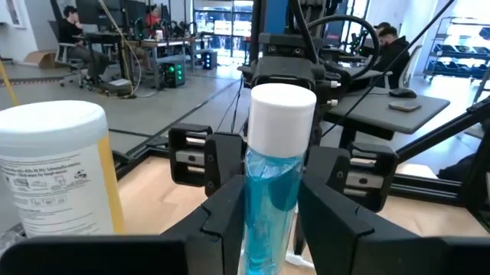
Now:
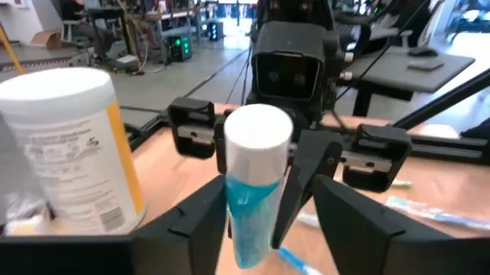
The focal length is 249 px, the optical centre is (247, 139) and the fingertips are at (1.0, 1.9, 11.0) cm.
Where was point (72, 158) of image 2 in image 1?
[57, 190]
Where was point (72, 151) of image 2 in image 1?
[58, 184]
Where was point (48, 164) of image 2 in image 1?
[31, 196]
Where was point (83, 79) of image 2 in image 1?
[78, 113]
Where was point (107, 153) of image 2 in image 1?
[94, 185]
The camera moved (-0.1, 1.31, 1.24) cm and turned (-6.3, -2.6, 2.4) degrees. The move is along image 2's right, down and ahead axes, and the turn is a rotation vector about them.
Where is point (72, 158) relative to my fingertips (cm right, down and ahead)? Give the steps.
In image 1: (57, 190)
Lens distortion: small, but the point shifts too little to triangulate reliably
Estimated depth ≈ 26.1 cm
Right of the camera ≈ -18.6 cm
Down from the camera ≈ 2.0 cm
From the fingertips = (right, down, depth) - fingertips = (-18.6, 2.0, 26.1) - (1.0, 1.9, 11.0) = (-19.6, 0.1, 15.1) cm
If I closed now, would that point be between the fingertips? no
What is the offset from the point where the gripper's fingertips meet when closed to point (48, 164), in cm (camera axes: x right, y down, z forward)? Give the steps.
In image 1: (31, 196)
Lens distortion: small, but the point shifts too little to triangulate reliably
Estimated depth ≈ 25.8 cm
Right of the camera ≈ -20.9 cm
Down from the camera ≈ 2.6 cm
From the fingertips = (right, down, depth) - fingertips = (-20.9, 2.6, 25.8) - (1.0, 1.9, 11.0) = (-21.9, 0.7, 14.8) cm
If I closed now, would that point be between the fingertips? no
